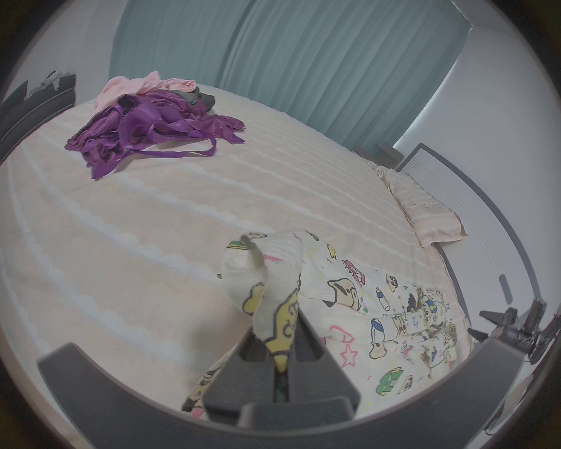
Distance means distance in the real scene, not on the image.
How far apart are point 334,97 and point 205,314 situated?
1.572 m

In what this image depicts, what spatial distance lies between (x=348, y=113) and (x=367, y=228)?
4.395ft

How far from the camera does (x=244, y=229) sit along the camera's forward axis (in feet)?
0.621

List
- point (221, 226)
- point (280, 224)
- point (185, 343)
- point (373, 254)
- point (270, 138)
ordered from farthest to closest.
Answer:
1. point (270, 138)
2. point (373, 254)
3. point (280, 224)
4. point (221, 226)
5. point (185, 343)

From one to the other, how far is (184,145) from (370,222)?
1.542ft

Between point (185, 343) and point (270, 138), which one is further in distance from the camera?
point (270, 138)

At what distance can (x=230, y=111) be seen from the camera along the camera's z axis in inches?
19.60

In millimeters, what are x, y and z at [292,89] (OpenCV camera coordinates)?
(103, -1127, 1003)

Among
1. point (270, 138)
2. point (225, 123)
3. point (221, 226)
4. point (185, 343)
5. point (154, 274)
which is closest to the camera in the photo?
point (185, 343)

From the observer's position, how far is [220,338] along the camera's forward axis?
10.6 centimetres

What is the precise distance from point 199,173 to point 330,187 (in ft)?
1.037

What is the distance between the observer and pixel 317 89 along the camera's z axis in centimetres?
97.9

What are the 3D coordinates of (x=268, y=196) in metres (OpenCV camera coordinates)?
(-0.019, -0.047, 0.251)

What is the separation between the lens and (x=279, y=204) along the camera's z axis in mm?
250

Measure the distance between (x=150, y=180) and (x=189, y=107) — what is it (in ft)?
0.731

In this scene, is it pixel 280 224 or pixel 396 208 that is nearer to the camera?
pixel 280 224

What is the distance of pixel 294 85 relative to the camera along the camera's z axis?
0.972 meters

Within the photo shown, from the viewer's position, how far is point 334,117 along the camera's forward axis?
3.789ft

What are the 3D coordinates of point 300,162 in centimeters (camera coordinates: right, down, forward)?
(6.0, -17.3, 40.8)

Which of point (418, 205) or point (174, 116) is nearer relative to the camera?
point (174, 116)

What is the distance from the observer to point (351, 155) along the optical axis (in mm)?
979

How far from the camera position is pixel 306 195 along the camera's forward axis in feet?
1.006
